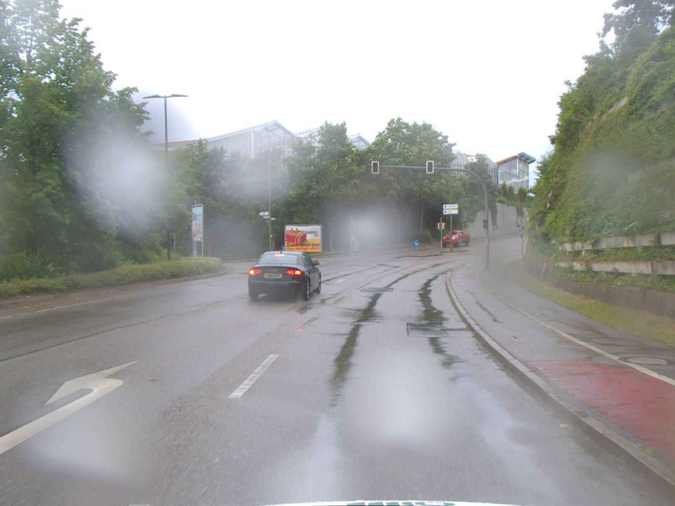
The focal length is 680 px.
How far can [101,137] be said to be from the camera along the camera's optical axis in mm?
24841

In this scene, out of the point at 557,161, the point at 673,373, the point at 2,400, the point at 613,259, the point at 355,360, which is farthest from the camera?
the point at 557,161

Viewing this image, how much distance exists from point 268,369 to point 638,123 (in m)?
15.2

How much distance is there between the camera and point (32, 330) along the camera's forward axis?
12.6m

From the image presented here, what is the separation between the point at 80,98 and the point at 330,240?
1960 inches

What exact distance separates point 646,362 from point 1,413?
7.46 m

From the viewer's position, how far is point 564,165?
3162 cm

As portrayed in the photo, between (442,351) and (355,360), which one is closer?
(355,360)

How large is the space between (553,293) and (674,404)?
13.9 meters

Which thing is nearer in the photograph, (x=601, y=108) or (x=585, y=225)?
(x=585, y=225)

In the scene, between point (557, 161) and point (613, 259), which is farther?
point (557, 161)

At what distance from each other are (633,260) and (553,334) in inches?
200

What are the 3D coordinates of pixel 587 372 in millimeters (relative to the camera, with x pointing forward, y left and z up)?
(7988, -2963, -1360)

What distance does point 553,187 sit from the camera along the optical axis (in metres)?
33.5

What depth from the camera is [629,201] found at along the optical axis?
1686 centimetres

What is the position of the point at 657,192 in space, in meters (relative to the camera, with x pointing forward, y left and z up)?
(15.60, -7.48, 1.35)

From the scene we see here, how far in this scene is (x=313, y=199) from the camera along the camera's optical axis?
2726 inches

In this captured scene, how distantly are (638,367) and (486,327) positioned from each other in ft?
14.4

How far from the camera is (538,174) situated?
36.8 m

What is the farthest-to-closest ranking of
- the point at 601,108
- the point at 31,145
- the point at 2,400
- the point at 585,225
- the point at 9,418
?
the point at 601,108
the point at 31,145
the point at 585,225
the point at 2,400
the point at 9,418

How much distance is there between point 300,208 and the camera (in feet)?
228

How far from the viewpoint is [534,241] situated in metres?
35.0

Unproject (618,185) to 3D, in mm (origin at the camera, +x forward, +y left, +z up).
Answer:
(18921, -7932, 1809)
